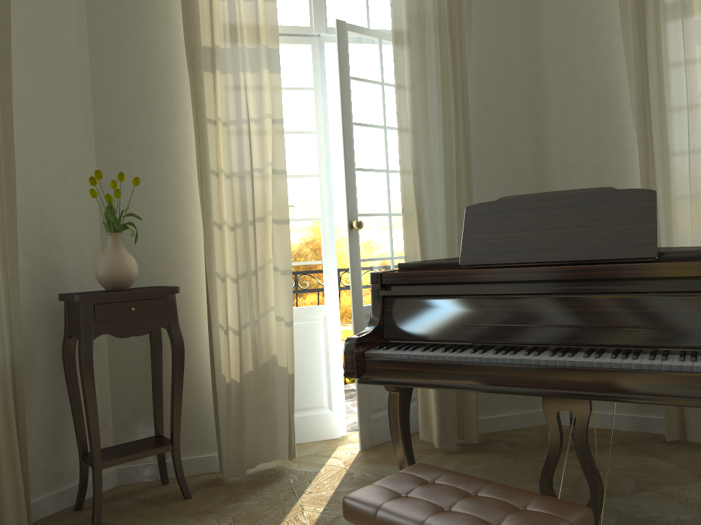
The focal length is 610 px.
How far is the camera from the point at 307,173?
4.04m

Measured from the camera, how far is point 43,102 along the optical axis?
10.4 feet

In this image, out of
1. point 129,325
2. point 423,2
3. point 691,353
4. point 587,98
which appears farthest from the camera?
point 587,98

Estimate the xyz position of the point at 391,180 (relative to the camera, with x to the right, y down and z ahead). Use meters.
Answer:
(0.28, -0.55, 4.06)

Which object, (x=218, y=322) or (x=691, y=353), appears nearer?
(x=691, y=353)

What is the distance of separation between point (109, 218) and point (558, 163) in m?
2.82

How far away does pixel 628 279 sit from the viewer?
213 centimetres

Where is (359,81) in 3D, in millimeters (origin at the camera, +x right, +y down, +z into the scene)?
(55, -1161, 3892)

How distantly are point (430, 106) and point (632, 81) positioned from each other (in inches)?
47.6

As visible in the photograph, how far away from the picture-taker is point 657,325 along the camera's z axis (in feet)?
6.70

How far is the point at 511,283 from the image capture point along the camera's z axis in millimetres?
2334

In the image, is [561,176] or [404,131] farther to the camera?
[561,176]

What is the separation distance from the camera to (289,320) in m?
3.50

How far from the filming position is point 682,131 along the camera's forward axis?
354cm

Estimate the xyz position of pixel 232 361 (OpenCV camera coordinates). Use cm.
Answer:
(-66, 56, 342)

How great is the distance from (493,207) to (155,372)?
2063 millimetres

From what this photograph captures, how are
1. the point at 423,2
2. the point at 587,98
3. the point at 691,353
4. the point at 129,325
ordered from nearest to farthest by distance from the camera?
the point at 691,353 → the point at 129,325 → the point at 423,2 → the point at 587,98

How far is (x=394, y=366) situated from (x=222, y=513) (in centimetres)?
133

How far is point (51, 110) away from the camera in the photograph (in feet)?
10.5

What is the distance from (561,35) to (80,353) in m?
3.49

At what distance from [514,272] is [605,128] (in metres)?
2.12

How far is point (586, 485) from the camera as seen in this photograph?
307cm
